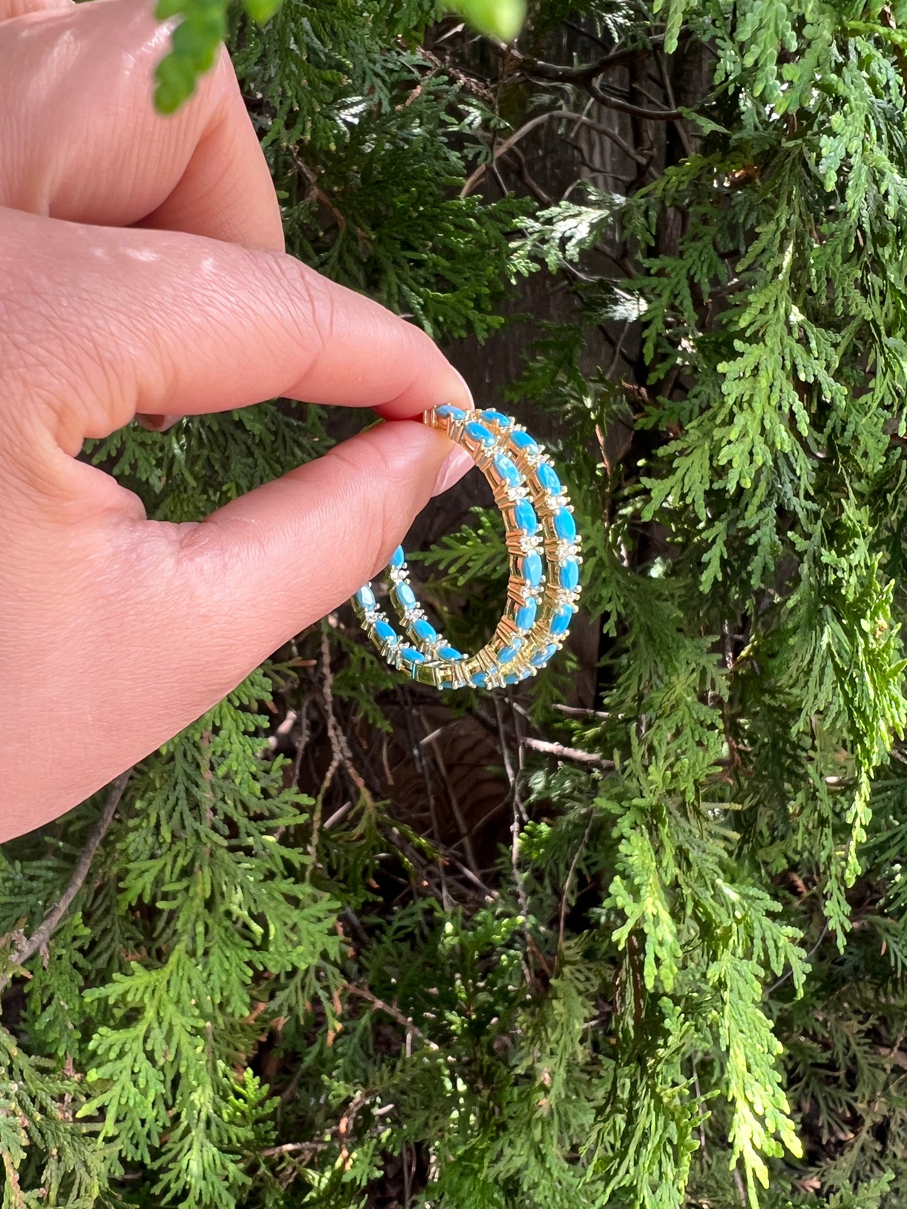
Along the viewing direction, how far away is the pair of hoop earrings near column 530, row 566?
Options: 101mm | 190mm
190mm
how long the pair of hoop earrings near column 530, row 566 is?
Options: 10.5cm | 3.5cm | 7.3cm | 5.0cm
3.5cm
